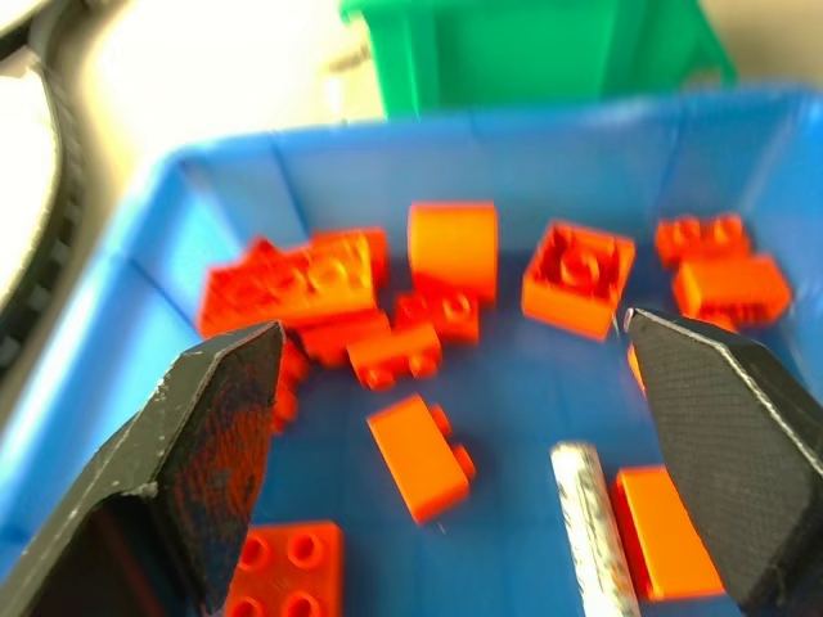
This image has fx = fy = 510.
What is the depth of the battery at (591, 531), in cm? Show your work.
True span: about 1.4 cm
Opposite edges: (567, 537), (616, 526)
Apparent span = sqrt((616 - 567)^2 + (537 - 526)^2) = 50 px
Distance from the camera = focal length * true span / apparent span = 510 * 1.4 / 50 = 14.3 cm
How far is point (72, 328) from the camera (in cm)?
13.7
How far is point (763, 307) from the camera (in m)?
0.174
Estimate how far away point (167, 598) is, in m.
0.061
